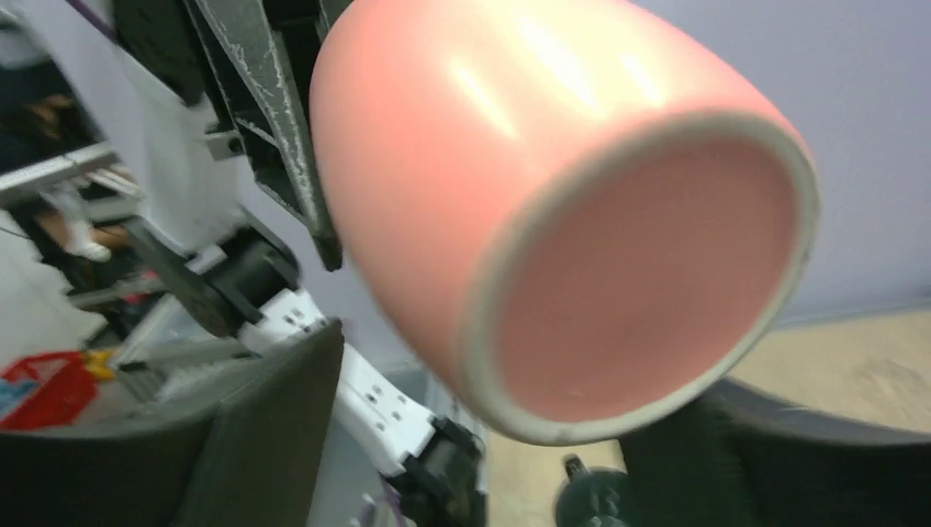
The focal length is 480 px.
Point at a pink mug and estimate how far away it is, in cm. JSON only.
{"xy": [567, 172], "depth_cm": 5.0}
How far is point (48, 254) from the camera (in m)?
1.258
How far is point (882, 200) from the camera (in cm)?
63.2
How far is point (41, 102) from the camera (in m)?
0.863
